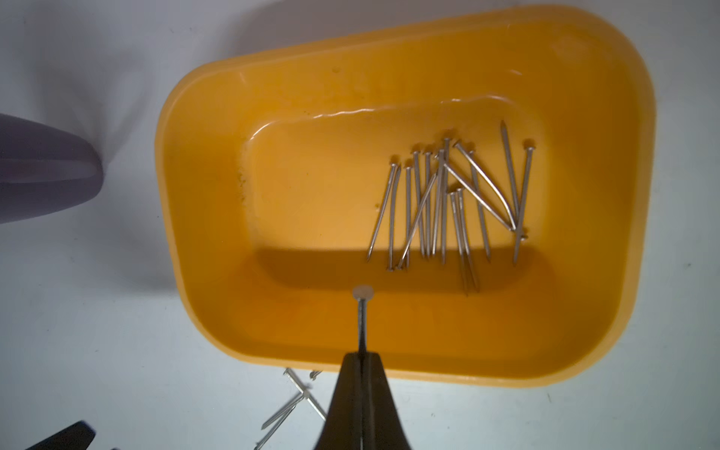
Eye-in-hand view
Q1. How far does the camera sit from the storage box? In centimetres, please. Answer in JSON.
A1. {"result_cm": 18.6}

Q2. Judging by the image, how wide do you think the storage box is? In centimetres, please. Answer in JSON.
A2. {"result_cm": 16.6}

Q3. What is the true length of the storage box, not its size in pixels? In centimetres, please. Answer in JSON.
A3. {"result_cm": 24.2}

